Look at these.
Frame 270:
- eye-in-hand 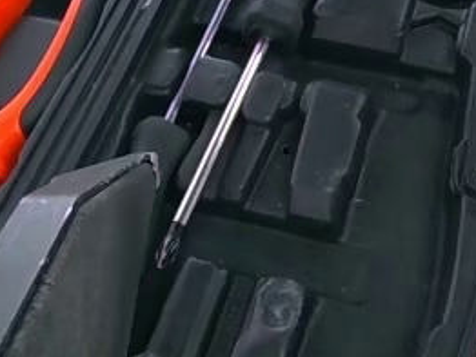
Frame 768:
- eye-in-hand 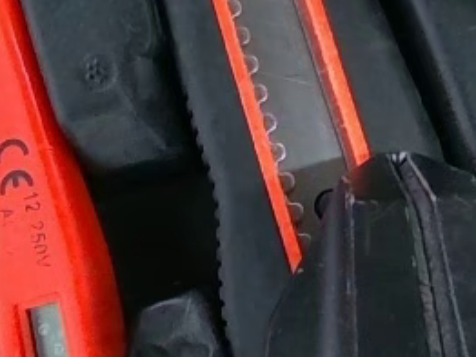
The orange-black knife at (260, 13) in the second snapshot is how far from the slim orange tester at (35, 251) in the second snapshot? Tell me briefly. About 0.045 meters apart.
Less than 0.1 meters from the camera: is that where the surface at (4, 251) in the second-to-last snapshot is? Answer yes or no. yes
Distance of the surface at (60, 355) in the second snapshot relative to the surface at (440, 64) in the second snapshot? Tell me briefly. That's roughly 0.065 meters.
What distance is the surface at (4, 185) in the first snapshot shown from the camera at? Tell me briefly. Its depth is about 0.242 meters.
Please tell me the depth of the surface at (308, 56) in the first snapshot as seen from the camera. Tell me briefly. 0.264 meters from the camera.
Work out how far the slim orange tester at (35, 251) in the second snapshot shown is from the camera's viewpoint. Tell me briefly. About 0.104 meters from the camera.
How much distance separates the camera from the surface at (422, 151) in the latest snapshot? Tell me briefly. Roughly 0.097 meters from the viewpoint.
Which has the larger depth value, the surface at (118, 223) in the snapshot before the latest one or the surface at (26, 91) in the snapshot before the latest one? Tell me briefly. The surface at (26, 91) in the snapshot before the latest one.
